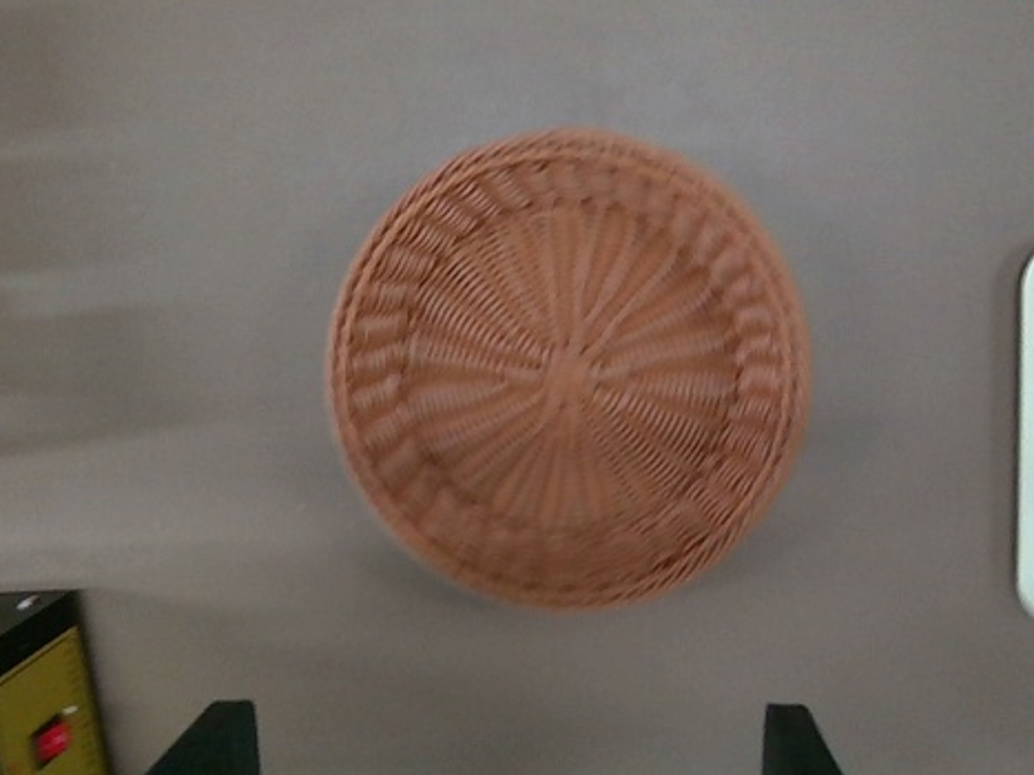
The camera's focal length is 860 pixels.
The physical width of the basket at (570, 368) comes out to 289 millimetres.
